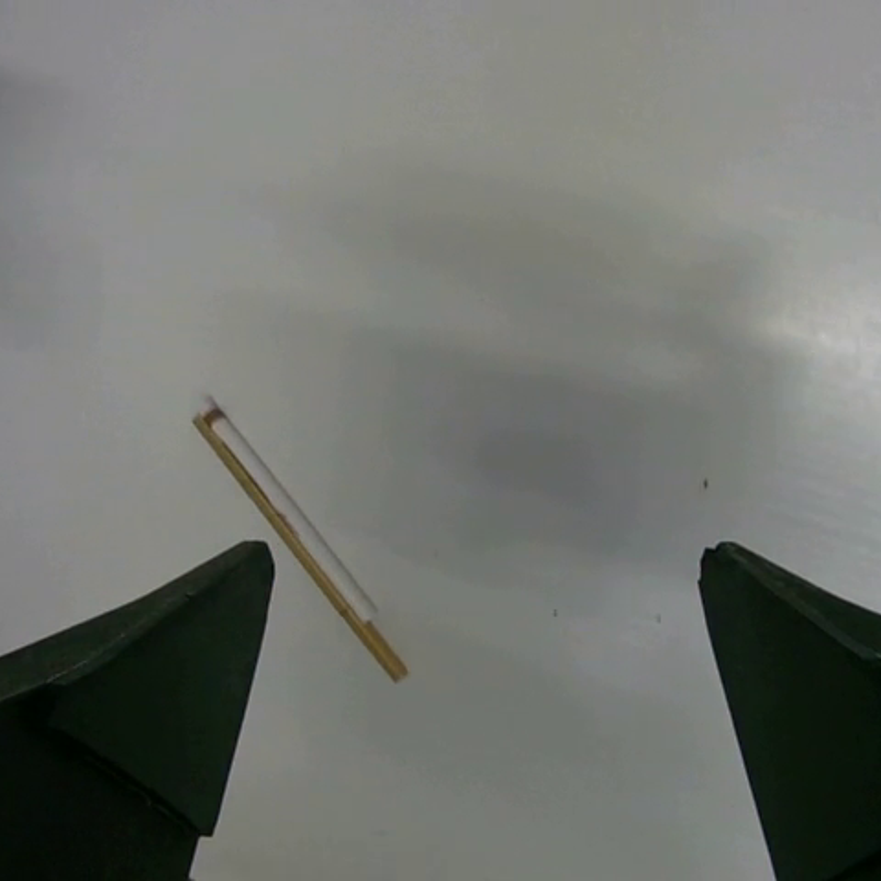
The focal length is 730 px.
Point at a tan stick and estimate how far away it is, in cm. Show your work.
Location: (364, 628)
Edges: (203, 415), (399, 679)
Size in the image = √((399 - 203)² + (679 - 415)²) = 329 px
Real size ≈ 15.1 cm
Distance = focal length × real size / size in the image = 730 × 15.1 / 329 = 33.5 cm
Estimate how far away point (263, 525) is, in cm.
33.6
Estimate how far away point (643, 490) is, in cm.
28.3
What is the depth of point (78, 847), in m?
0.079
